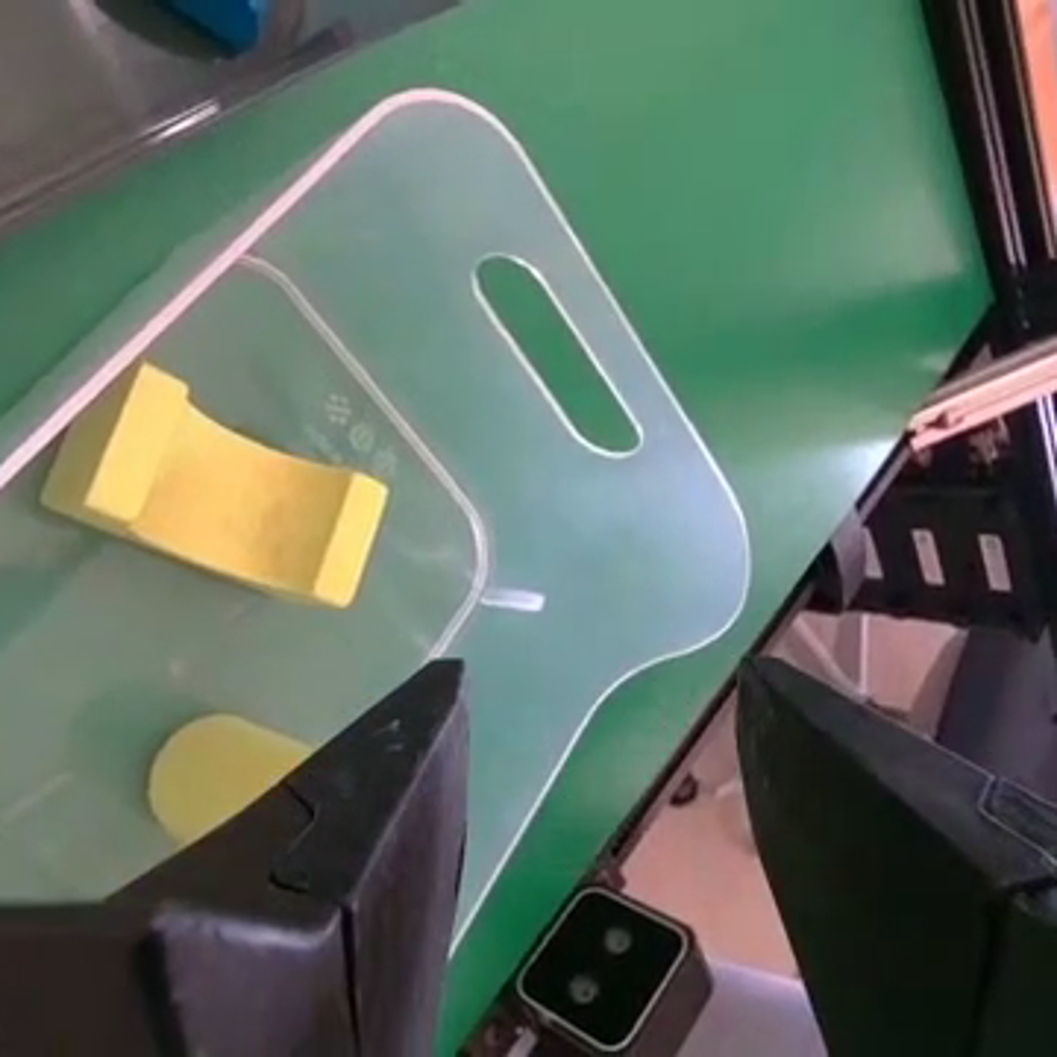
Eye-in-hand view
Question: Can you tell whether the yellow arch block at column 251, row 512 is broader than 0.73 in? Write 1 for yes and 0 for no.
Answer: 1

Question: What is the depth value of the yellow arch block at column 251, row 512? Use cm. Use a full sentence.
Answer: The yellow arch block at column 251, row 512 appears at a camera distance of 20.6 cm.

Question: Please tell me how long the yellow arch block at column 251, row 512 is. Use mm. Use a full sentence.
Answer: Along its longest axis, the yellow arch block at column 251, row 512 measures 65 mm.

